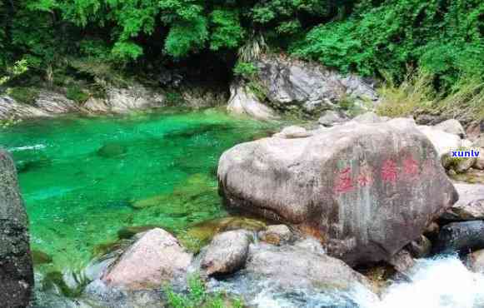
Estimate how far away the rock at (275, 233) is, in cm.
483.6
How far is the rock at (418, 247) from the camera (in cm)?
507.4
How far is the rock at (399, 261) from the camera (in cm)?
481.6
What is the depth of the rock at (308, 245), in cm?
470.7
